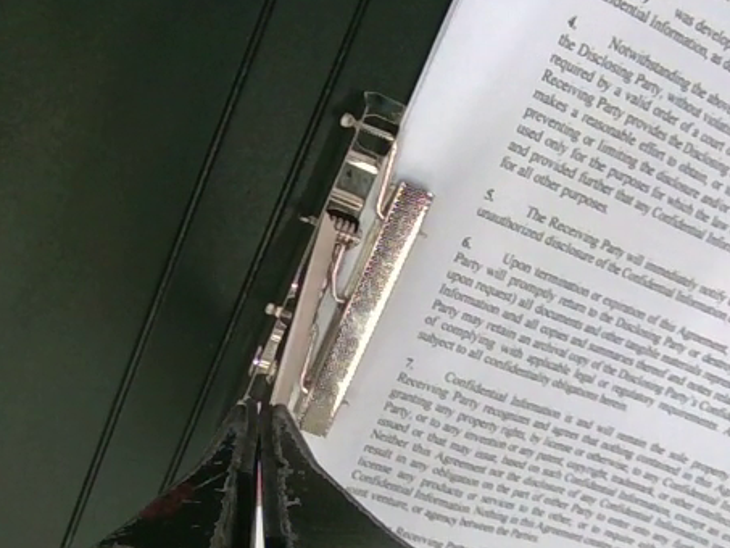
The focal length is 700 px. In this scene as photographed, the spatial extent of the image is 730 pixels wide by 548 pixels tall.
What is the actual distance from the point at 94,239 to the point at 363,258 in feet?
0.216

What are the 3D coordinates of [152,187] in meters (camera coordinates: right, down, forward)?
(-0.050, -0.020, 0.160)

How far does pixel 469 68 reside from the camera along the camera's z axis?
17.2 cm

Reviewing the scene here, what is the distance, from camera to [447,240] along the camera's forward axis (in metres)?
0.182

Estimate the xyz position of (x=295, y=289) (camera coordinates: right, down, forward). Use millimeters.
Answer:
(-18, 4, 176)

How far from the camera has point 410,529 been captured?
0.201m

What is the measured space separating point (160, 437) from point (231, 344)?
0.032 meters

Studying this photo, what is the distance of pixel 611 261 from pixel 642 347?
0.029m

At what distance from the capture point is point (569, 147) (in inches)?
7.24

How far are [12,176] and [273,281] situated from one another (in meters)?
0.066

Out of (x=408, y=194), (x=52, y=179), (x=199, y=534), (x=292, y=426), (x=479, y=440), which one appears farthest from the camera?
(x=479, y=440)

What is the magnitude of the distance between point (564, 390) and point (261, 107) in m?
0.115

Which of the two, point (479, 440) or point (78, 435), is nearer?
point (78, 435)

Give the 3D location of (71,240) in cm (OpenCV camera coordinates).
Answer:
(-6.9, -0.8, 15.8)

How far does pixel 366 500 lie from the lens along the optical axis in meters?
0.196

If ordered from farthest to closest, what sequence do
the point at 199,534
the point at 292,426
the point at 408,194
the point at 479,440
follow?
the point at 479,440 > the point at 408,194 > the point at 292,426 > the point at 199,534

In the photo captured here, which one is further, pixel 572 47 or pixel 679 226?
pixel 679 226

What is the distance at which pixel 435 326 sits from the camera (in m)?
0.187

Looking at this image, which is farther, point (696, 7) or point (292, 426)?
point (696, 7)

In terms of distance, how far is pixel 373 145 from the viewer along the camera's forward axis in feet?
0.562

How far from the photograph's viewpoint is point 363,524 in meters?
0.084

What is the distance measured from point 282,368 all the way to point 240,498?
0.285 ft

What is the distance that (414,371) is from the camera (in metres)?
0.189
